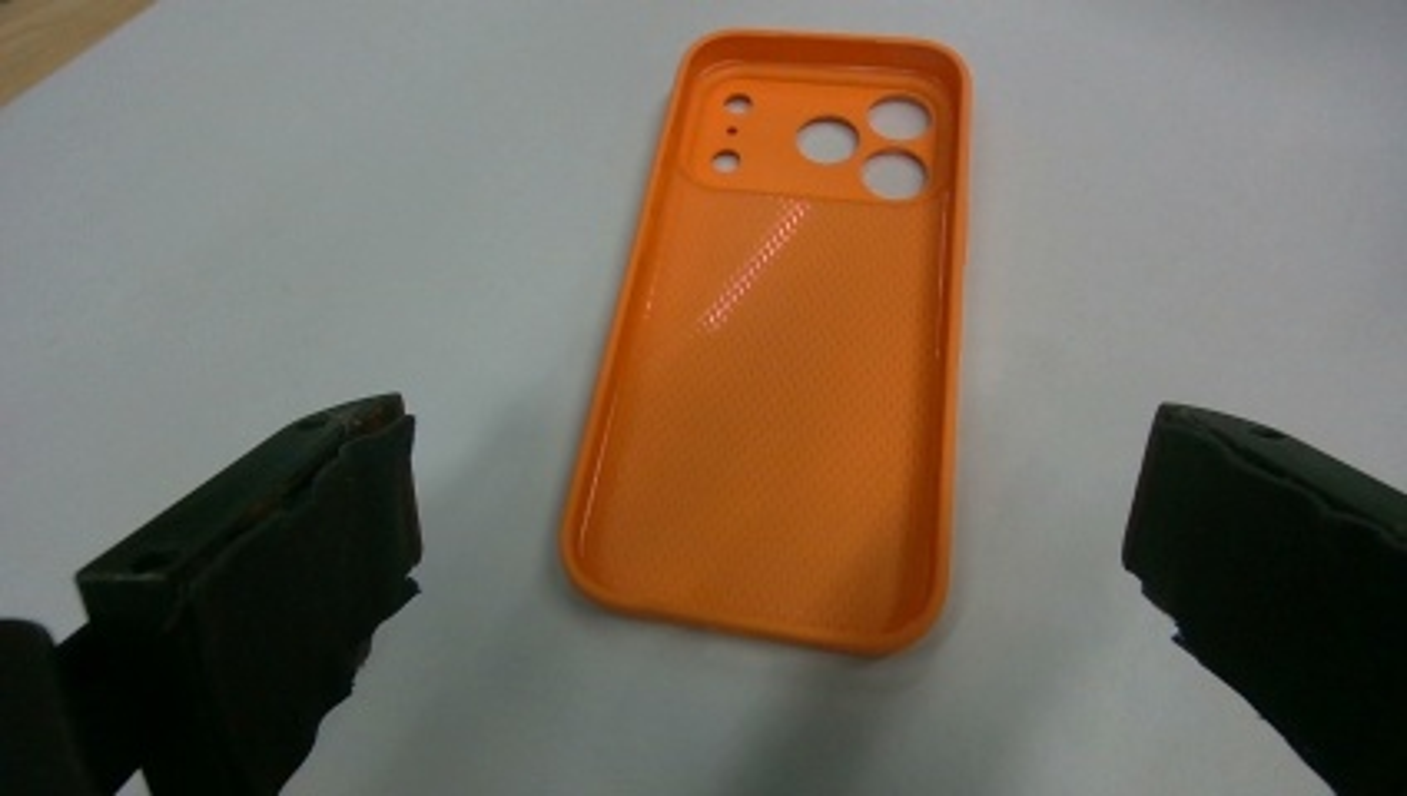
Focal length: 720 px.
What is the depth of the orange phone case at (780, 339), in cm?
15.8
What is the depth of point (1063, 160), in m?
0.182
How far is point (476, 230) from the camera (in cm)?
18.9
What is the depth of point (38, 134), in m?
0.221
